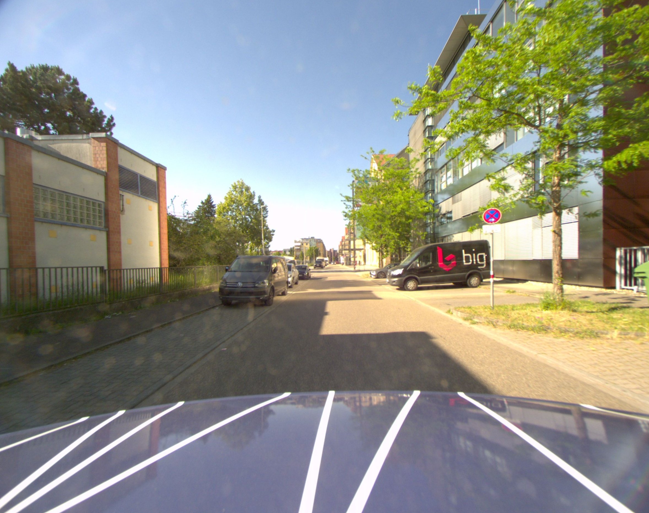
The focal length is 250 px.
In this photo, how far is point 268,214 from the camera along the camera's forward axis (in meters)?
37.6

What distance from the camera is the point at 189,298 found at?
38.5 ft

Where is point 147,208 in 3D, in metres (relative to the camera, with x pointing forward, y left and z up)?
(11.62, 7.88, 2.12)

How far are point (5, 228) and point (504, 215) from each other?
13809 mm

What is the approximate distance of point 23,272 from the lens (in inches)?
272

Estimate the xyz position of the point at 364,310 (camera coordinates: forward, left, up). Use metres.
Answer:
(8.49, -1.40, -1.87)

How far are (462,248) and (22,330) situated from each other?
1571 centimetres

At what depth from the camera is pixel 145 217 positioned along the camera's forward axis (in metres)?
11.5

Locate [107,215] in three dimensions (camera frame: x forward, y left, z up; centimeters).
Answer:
(949, 787, 146)

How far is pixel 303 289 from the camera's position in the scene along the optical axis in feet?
53.4

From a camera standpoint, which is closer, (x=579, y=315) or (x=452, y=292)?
(x=579, y=315)

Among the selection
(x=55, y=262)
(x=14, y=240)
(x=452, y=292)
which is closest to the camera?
(x=14, y=240)

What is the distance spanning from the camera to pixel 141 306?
8.90m

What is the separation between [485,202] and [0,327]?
2166 cm

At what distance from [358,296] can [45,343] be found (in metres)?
10.1

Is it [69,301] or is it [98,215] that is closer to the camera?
[69,301]

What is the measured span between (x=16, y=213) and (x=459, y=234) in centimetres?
2341

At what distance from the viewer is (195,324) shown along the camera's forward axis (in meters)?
7.29

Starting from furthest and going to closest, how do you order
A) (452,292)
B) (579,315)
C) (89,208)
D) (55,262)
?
(452,292) → (89,208) → (55,262) → (579,315)

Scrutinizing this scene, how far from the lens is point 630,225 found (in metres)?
9.16

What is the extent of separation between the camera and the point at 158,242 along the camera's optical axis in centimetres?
1219

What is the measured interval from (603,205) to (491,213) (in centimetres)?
673
